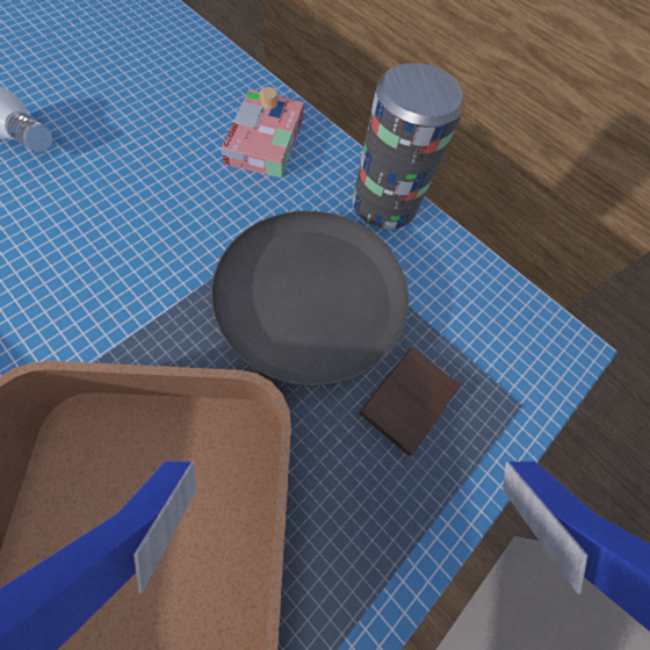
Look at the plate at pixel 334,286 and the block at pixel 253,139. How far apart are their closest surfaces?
2.5 inches
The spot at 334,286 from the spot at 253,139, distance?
6.9 inches
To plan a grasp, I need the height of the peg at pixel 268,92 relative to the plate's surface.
0.5 inches
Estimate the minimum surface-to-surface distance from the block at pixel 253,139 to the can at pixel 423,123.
3.0 inches
